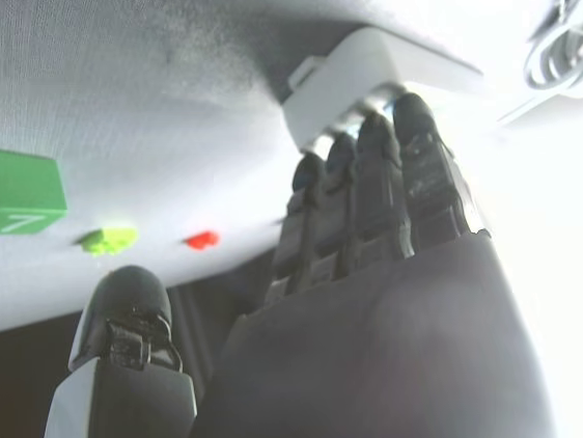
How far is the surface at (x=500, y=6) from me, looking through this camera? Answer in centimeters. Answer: Somewhere near 18.5 cm.
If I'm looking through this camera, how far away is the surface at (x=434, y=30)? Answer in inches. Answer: The camera is 7.2 in from the surface at (x=434, y=30).
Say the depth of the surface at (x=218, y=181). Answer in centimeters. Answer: Estimated at 26.5 cm.
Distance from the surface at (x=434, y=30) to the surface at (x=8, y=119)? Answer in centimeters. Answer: I get 20.2 cm.
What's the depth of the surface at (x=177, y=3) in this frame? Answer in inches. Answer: 4.2 in, roughly.
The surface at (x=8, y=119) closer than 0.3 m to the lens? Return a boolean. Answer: true
